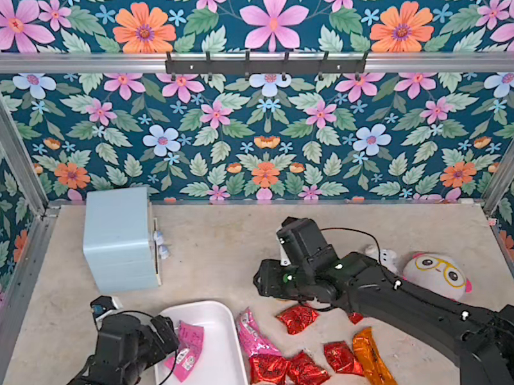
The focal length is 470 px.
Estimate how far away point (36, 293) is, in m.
1.053
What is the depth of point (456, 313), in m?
0.545
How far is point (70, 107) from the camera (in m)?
1.047
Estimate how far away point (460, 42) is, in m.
0.936
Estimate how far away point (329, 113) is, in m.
1.070
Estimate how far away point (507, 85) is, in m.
1.011
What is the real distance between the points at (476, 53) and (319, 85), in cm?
31.7
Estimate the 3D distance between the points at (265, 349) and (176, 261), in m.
0.319
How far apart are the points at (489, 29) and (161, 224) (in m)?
0.819
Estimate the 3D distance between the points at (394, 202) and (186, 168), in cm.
56.2
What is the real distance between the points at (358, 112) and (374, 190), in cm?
24.1
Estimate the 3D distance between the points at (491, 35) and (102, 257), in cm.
89.0
